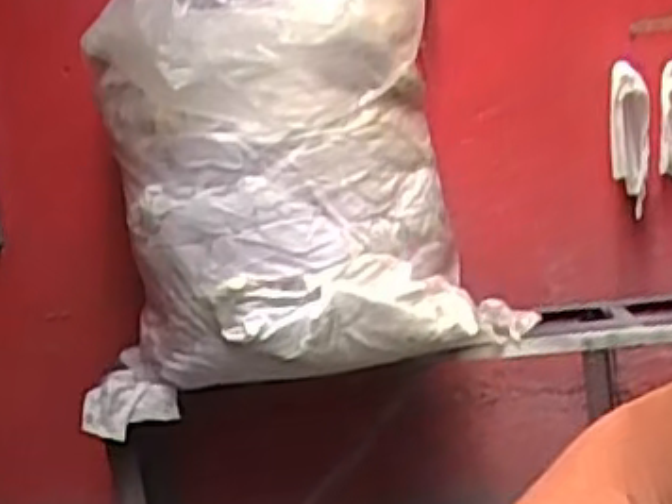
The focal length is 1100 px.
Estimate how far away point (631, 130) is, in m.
1.782
